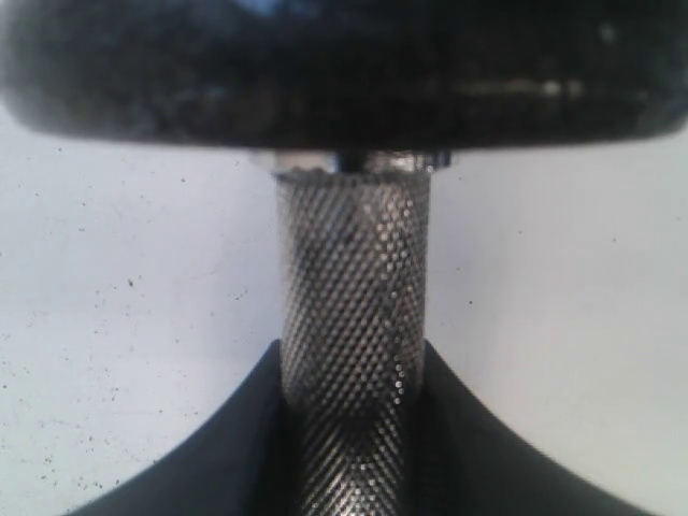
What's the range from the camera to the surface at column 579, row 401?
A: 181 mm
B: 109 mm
A
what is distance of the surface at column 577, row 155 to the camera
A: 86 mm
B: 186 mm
B
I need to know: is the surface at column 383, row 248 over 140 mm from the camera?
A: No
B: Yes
A
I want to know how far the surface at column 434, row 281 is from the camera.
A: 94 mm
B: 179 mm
B
